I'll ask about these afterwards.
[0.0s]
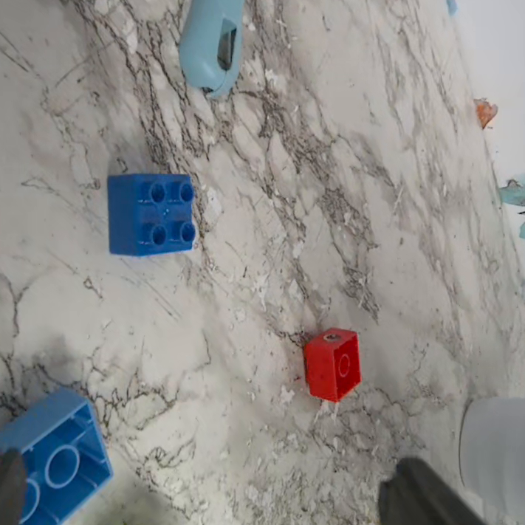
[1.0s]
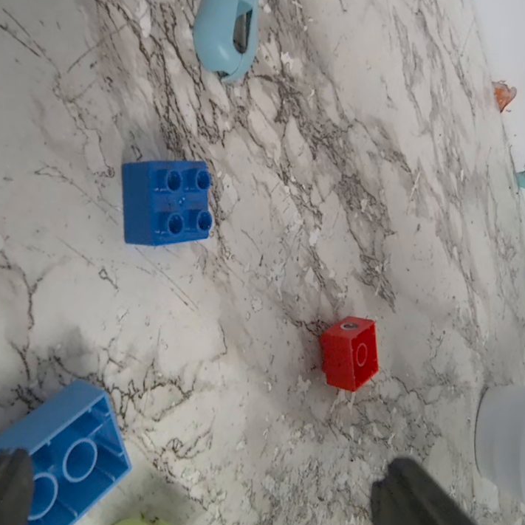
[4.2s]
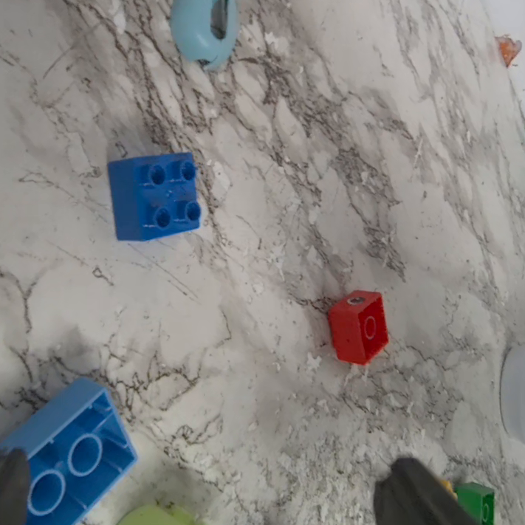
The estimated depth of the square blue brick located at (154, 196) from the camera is 20 cm.
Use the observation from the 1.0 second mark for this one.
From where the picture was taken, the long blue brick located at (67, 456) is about 16 cm away.
